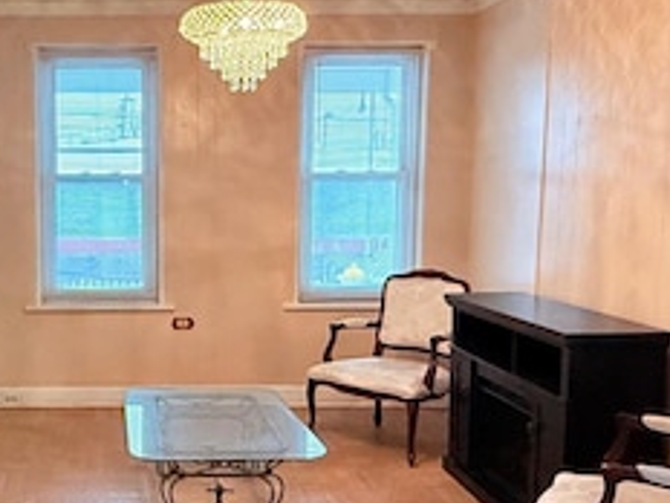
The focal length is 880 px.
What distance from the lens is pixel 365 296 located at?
5.46 metres

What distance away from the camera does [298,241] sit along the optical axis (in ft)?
17.4

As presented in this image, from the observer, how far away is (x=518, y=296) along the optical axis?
4319 mm

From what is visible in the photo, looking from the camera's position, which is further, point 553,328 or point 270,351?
point 270,351

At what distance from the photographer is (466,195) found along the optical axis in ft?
17.9

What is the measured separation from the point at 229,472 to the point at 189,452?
203 millimetres

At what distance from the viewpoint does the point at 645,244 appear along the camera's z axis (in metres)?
3.57

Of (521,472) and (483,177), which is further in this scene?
(483,177)

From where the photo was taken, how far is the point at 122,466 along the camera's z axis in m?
3.97

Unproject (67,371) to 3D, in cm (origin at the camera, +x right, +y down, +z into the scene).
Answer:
(-159, 71, 502)

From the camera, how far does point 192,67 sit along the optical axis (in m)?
5.02

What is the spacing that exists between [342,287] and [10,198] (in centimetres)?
205

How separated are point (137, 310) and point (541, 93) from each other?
2422 mm

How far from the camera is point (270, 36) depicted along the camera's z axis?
3.50m

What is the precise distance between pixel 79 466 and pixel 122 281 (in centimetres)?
146

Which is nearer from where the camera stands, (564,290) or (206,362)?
(564,290)

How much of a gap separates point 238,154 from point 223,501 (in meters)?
2.24

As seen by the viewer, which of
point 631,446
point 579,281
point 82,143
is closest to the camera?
point 631,446

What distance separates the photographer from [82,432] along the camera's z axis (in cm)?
451

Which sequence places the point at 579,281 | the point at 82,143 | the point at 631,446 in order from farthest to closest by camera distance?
the point at 82,143, the point at 579,281, the point at 631,446

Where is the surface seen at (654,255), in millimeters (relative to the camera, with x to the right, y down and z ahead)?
(1107, 25, 3516)

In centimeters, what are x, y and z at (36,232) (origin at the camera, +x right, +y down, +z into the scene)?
(-174, -12, 492)

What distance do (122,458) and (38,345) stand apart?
120 centimetres
